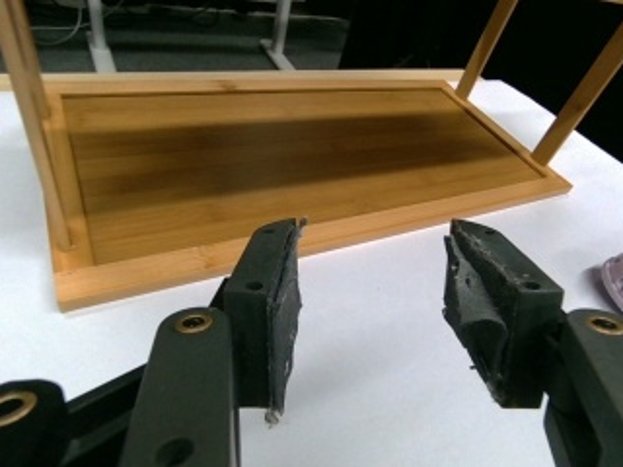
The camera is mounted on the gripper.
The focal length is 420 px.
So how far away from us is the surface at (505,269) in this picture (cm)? 8.0 cm
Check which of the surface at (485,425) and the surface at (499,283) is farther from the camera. the surface at (485,425)
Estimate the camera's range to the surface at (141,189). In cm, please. 29.7 cm
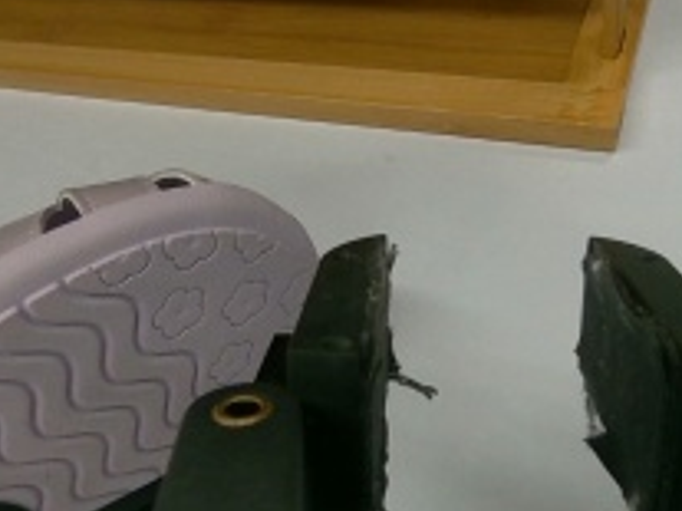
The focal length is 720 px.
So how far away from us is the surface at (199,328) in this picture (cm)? 14.6 cm
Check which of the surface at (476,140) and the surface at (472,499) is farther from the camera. the surface at (476,140)
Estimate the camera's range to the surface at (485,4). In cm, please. 26.9 cm
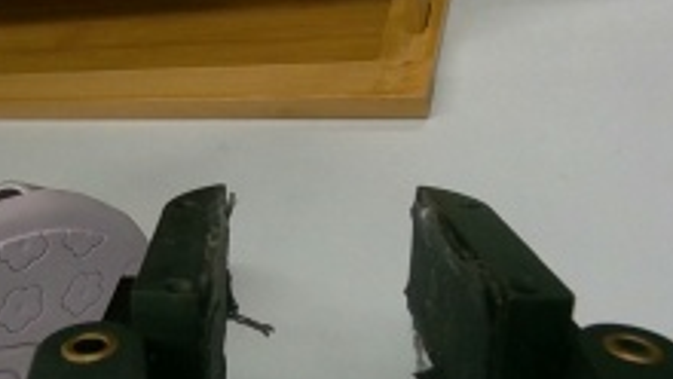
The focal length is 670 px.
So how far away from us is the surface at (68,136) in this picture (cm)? 25.3 cm
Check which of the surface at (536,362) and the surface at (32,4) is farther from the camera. the surface at (32,4)
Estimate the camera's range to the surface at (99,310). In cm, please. 15.1 cm
